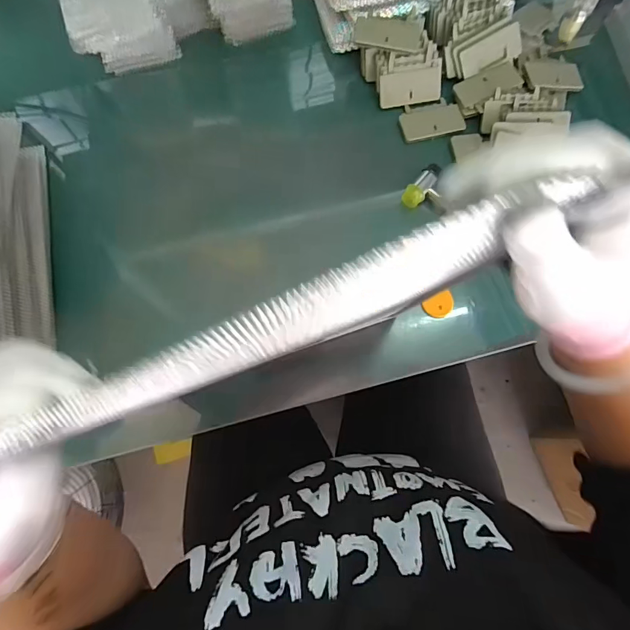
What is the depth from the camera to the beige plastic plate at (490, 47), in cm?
55.7
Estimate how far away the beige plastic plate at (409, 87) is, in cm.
56.3
